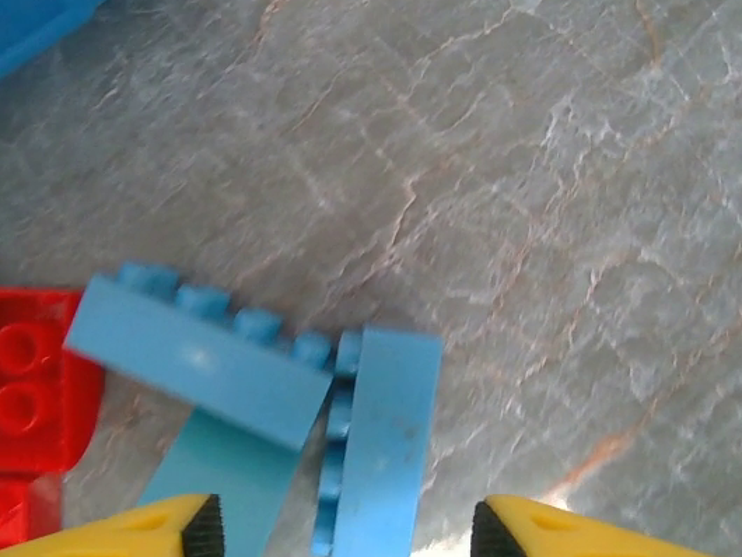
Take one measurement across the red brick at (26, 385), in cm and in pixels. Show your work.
Actual size ≈ 4.9 cm
Edge pixels: (26, 288), (26, 472)
Apparent size = 472 − 288 = 184 px
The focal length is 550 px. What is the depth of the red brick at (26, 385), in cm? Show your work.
Distance from the camera = focal length × actual size / apparent size = 550 × 4.9 / 184 = 14.6 cm
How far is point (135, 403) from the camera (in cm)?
16.6
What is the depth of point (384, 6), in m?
0.16
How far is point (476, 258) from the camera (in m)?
0.16
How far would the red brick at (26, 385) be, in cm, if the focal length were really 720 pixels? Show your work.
Distance from the camera = focal length × actual size / apparent size = 720 × 4.9 / 184 = 19.2 cm
